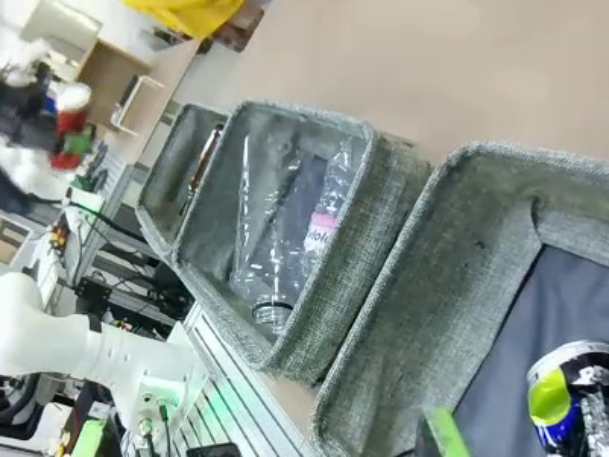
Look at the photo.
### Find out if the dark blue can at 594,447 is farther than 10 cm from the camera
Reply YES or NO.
YES

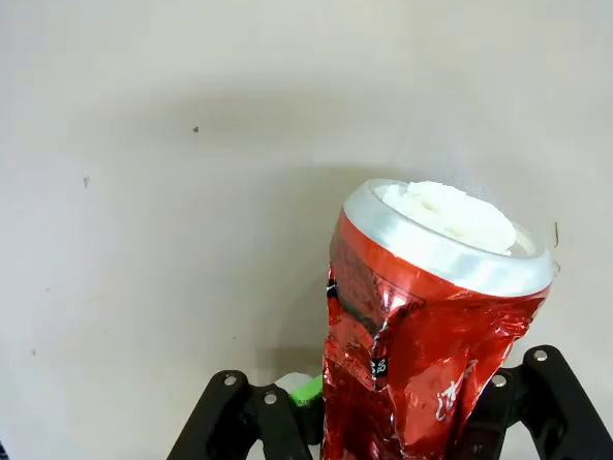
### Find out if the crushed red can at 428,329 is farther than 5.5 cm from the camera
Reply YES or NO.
YES

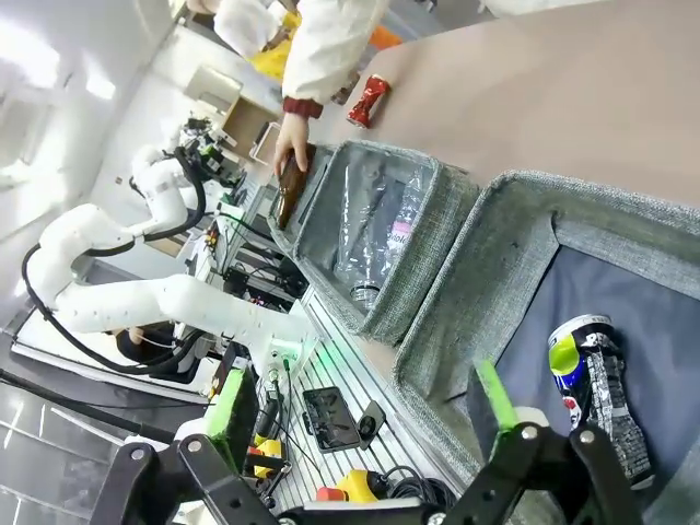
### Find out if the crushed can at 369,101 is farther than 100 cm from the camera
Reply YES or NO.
NO

